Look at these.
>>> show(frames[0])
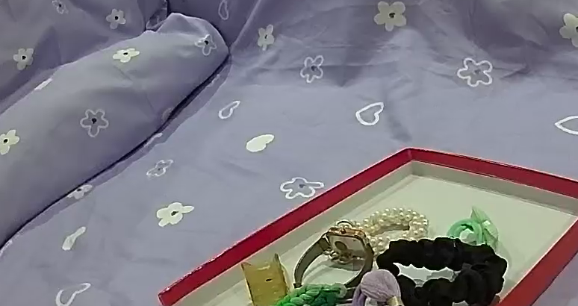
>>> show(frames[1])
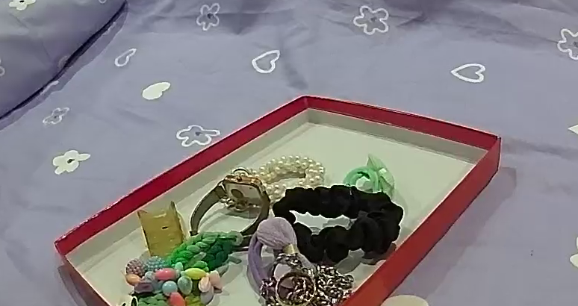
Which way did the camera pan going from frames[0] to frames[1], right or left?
Right.
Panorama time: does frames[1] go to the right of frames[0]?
Yes.
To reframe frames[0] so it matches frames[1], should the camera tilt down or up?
Down.
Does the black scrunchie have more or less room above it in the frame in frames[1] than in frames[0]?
Less.
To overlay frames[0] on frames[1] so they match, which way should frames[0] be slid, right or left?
Left.
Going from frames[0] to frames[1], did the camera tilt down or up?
Down.
